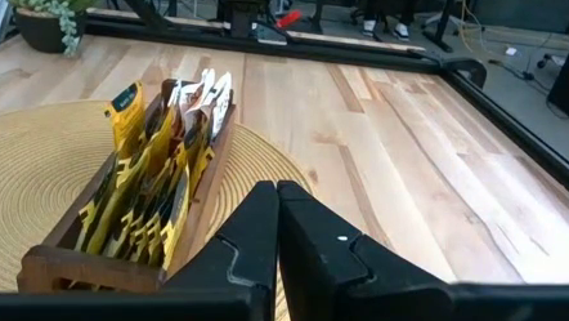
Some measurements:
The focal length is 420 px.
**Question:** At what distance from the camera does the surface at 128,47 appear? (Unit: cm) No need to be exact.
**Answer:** 66 centimetres from the camera.

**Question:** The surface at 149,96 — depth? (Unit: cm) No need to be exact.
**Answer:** Somewhere near 51 centimetres.

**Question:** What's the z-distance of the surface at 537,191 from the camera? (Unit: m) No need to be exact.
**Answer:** Around 0.46 metres.

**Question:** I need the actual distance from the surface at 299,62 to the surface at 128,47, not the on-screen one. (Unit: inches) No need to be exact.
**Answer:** They're about 11 inches apart.

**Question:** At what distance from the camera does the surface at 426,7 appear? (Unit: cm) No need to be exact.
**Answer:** Approximately 478 centimetres.

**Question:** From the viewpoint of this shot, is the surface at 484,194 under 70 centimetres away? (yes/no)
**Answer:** yes

